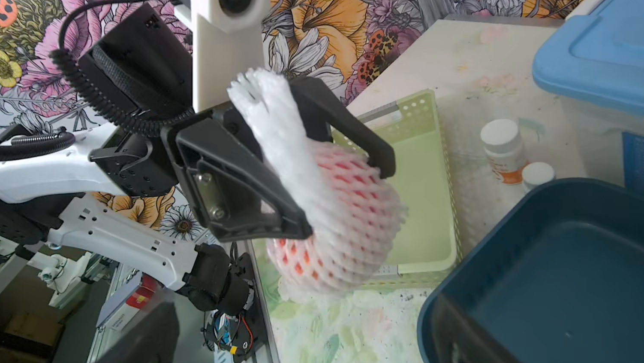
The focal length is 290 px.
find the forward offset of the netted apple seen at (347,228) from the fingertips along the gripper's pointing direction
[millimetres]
33
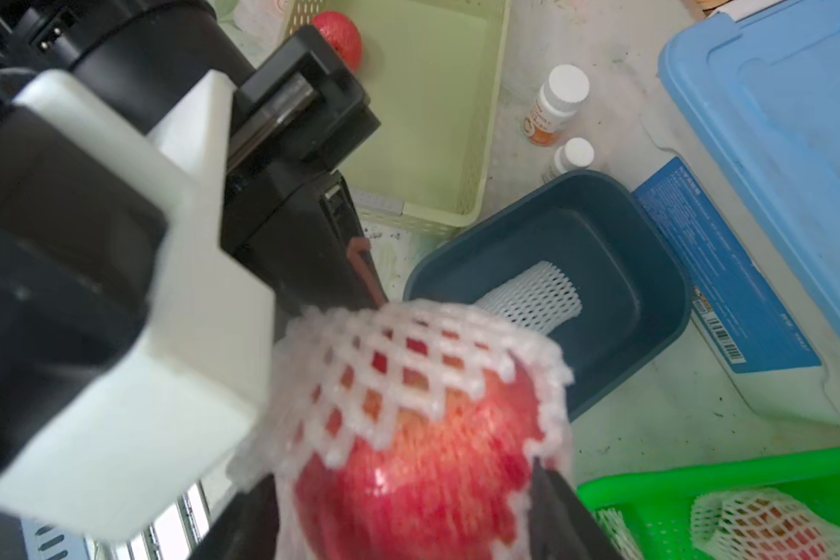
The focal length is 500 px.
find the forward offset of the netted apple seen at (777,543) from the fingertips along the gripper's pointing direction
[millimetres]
175
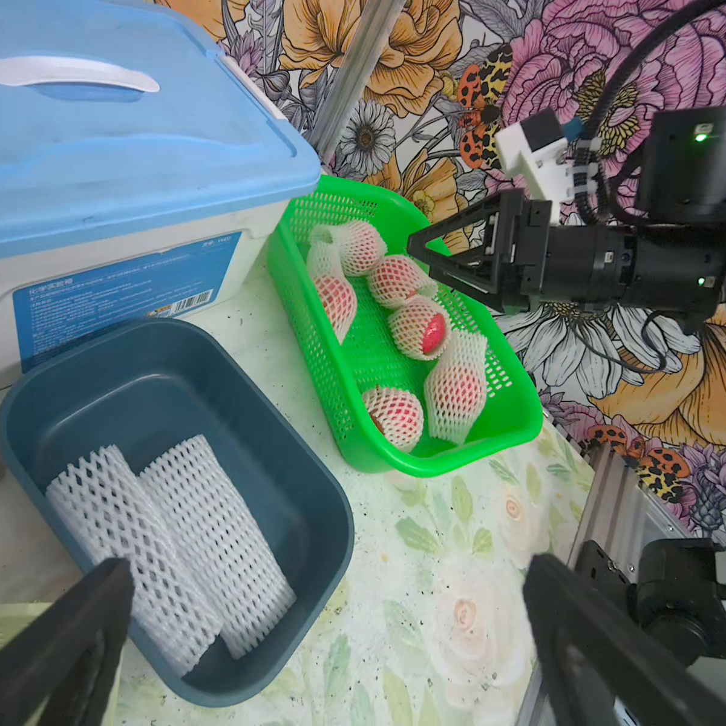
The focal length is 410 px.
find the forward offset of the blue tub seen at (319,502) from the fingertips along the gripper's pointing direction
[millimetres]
189
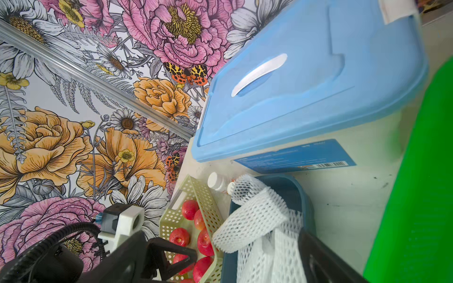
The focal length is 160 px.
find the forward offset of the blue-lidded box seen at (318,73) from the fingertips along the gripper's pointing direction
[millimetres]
125
